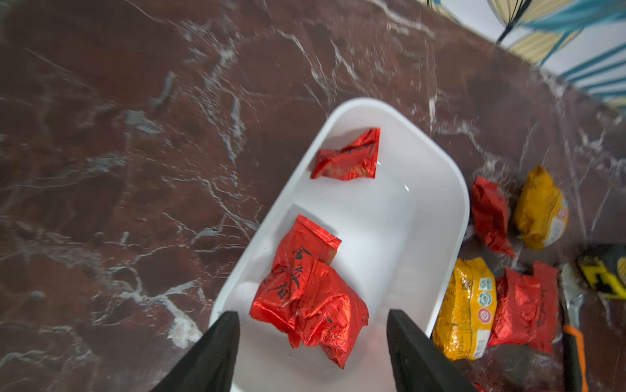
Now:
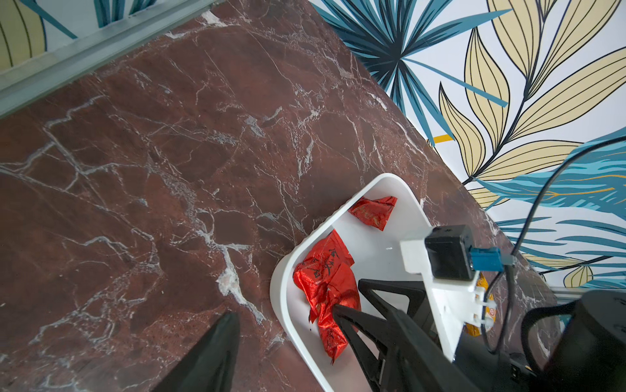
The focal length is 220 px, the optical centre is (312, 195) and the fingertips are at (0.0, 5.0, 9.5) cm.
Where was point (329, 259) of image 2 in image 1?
[294, 265]
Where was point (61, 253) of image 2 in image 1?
out of view
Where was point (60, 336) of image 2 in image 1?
out of view
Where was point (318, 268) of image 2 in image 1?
[285, 281]
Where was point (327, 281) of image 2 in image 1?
[298, 296]
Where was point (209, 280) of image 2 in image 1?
[159, 340]
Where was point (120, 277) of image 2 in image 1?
[52, 384]
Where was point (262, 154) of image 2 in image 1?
[168, 156]
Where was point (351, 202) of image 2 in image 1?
[300, 171]
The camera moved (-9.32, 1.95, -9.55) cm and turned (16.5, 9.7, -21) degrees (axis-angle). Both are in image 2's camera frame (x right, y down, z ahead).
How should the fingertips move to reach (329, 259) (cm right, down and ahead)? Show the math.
Same point in image 1: (294, 265)
Lens distortion: small
With the camera's turn undone = (294, 265) rotated by (-16.5, -9.7, 21) degrees = (209, 326)
Disparity in x = 209 − 329 = -120 px
Pixels from centre = 209 − 312 = -103 px
Depth = (focal length × move right − pixels from centre × move ahead) ÷ disparity = (220 × (-9.32) − (-103) × (-9.55)) ÷ (-120) = (-2050.4 − 983.65) ÷ (-120) = -3034.05 ÷ (-120) = 25.3 cm
Right of the camera ≈ 1.9 cm
Down from the camera ≈ 6.9 cm
Offset = (right, down, depth) − fingertips = (1.9, 6.9, 25.3) − (0.0, 5.0, 9.5) = (1.9, 1.9, 15.8) cm
If I closed now, would that point be between the fingertips? no
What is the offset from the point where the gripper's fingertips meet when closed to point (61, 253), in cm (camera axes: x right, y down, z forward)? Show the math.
Same point in image 1: out of view, so can't triangulate
Depth ≈ 17.4 cm
Right of the camera ≈ -20.0 cm
Down from the camera ≈ 4.4 cm
Offset = (right, down, depth) − fingertips = (-20.0, 4.4, 17.4) − (0.0, 5.0, 9.5) = (-20.0, -0.6, 7.9) cm
If I closed now, would that point be between the fingertips? no
